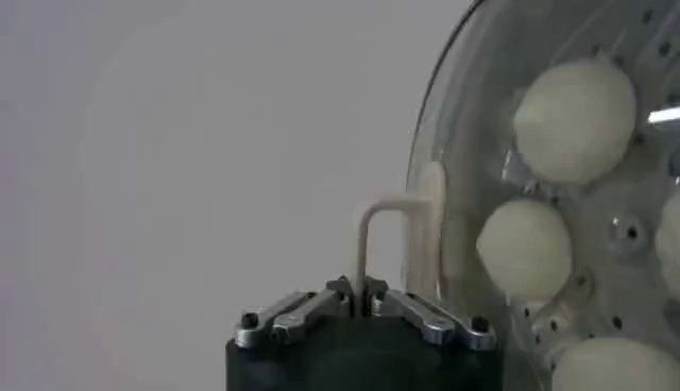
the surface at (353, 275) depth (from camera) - 0.168 m
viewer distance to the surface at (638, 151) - 0.193 m
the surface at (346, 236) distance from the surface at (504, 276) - 0.281 m
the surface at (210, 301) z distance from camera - 0.501 m
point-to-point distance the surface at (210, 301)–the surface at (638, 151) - 0.498 m
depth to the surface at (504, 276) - 0.253 m
